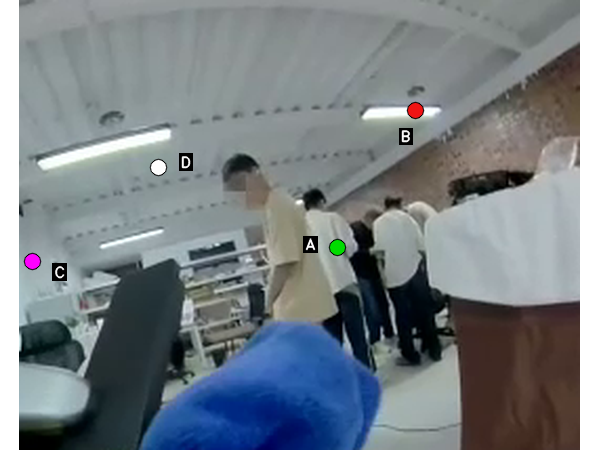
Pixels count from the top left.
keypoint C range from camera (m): 3.03
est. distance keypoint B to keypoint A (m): 2.33
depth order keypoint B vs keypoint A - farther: keypoint B
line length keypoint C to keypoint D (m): 2.10
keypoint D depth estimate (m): 3.94
